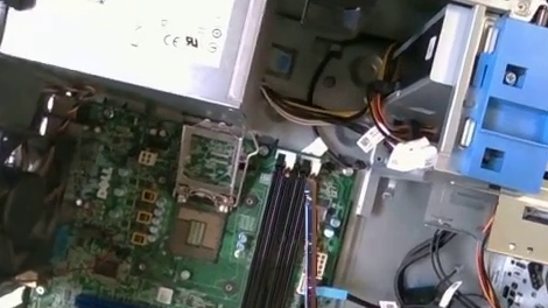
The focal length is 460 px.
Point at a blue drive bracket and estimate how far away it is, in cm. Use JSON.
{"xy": [520, 83], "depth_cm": 23.0}
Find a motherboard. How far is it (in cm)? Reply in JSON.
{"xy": [164, 214], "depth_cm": 38.3}
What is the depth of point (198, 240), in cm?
38.4
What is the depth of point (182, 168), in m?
0.371
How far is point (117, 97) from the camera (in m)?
0.386
